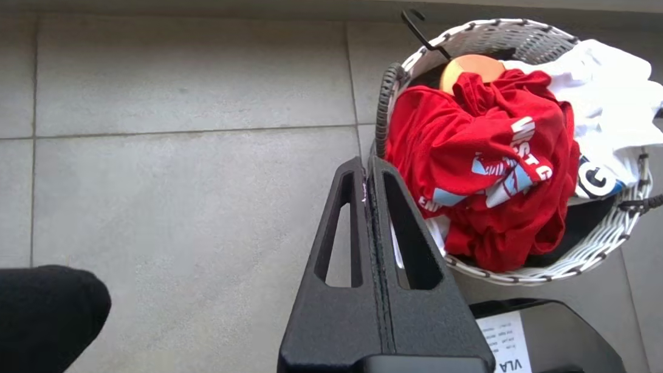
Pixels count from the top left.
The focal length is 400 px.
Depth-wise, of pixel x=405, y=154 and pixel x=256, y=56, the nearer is pixel x=405, y=154.
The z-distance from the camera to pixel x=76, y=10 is seven hundred thirty-one millimetres.
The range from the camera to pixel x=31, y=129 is six hundred eighty-seven millimetres.
